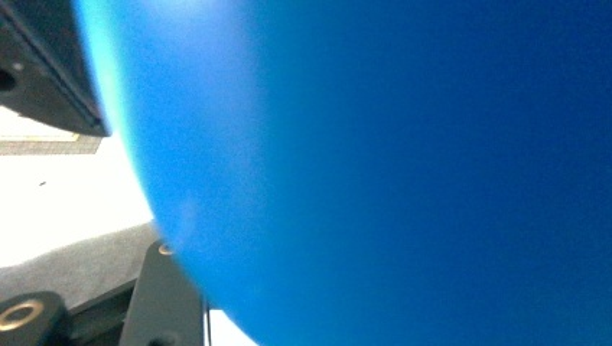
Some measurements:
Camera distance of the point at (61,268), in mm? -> Around 378mm.
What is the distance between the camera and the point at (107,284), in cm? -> Around 37.6cm.
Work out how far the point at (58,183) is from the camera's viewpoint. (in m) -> The camera is 1.178m from the point at (58,183).
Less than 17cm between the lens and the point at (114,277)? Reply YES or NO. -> NO
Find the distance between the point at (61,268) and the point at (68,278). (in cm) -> 1.9cm or so.
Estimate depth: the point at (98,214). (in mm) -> Its depth is about 1095mm.
